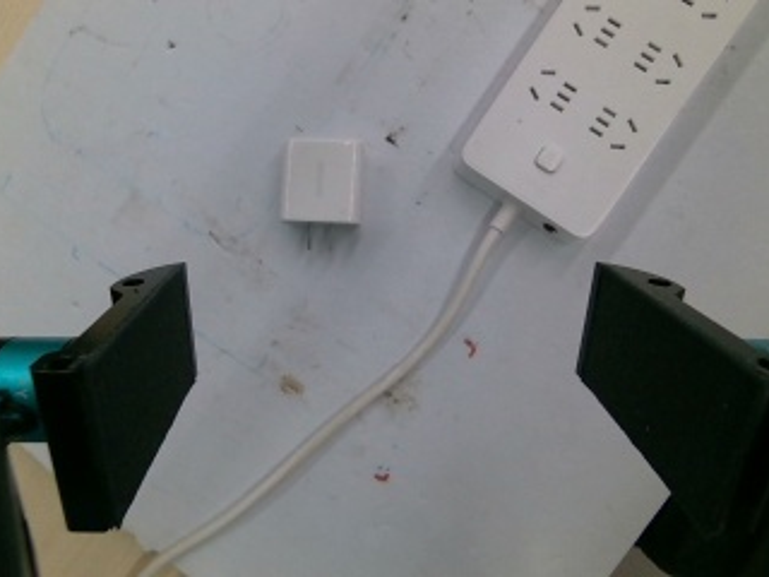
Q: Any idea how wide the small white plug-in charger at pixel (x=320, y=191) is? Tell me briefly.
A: I'd put it at 4.3 cm.
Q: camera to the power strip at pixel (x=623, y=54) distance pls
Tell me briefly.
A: That's 28.2 cm.
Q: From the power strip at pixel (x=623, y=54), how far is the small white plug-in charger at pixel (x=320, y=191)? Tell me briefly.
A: I'd say 18.2 cm.
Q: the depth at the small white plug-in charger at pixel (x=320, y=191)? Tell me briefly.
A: I'd say 30.0 cm.
